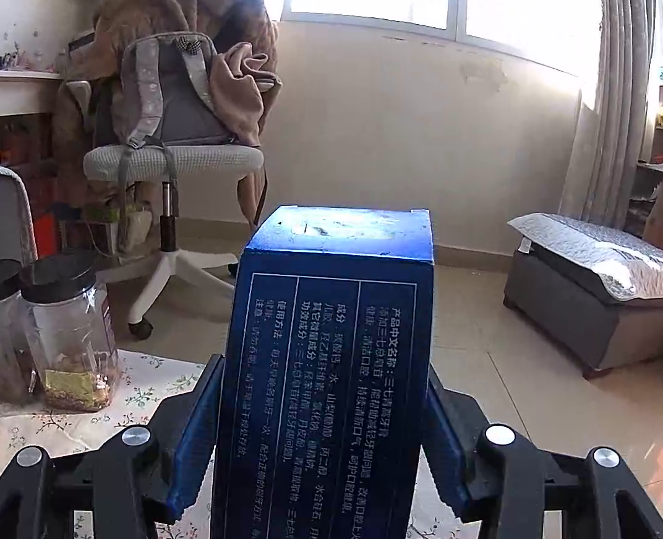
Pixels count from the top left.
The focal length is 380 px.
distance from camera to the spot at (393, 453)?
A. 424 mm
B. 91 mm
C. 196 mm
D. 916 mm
B
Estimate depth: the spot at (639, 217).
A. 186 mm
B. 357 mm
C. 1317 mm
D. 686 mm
C
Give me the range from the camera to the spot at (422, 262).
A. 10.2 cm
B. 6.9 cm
A
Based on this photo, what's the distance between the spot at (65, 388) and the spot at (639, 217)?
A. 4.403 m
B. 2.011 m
B
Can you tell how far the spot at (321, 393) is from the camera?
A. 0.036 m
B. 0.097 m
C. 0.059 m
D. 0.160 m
B
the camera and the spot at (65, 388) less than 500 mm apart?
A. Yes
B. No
A
